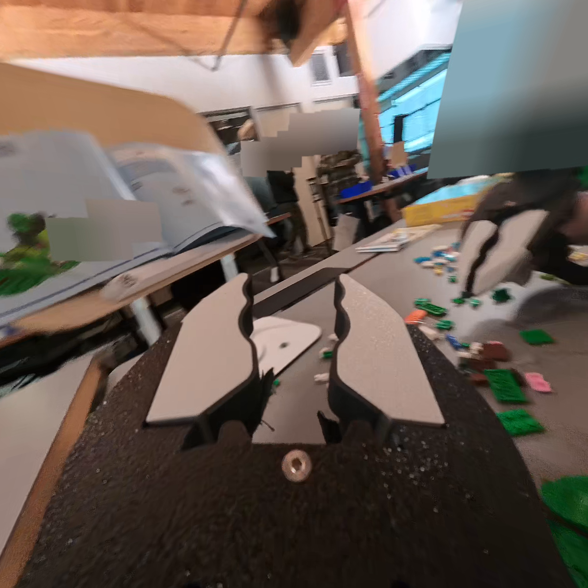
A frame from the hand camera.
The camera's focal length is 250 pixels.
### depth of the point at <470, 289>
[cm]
25 cm

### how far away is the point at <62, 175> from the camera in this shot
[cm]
21 cm

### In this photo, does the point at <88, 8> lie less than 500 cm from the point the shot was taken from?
Yes

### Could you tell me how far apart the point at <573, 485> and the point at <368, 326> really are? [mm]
148 mm

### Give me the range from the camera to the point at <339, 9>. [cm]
313 cm

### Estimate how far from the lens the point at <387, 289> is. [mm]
420 mm

